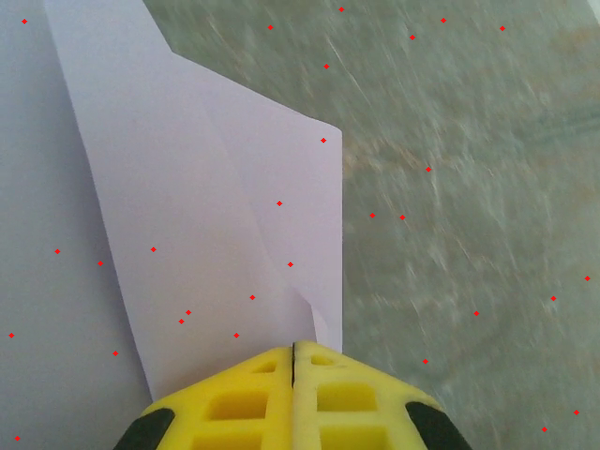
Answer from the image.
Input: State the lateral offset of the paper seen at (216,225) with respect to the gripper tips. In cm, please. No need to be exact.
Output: About 2 centimetres left.
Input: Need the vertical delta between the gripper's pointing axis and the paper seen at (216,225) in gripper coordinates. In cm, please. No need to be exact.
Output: Approximately 3 centimetres up.
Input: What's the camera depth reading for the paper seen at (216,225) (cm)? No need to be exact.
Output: That's 9 centimetres.
